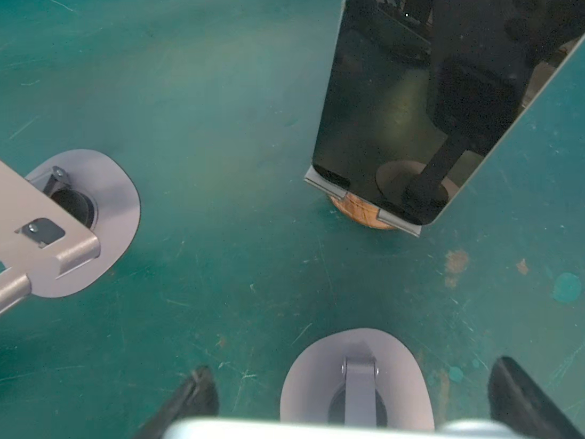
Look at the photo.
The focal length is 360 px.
**What is the depth value of point column 334, row 106?**
14.8 cm, roughly.

**What is the depth value of point column 72, row 110?**
26.4 cm, roughly.

**What is the depth value of point column 0, row 394?**
23.4 cm, roughly.

**What is the depth value of point column 528, row 34?**
9.0 cm, roughly.

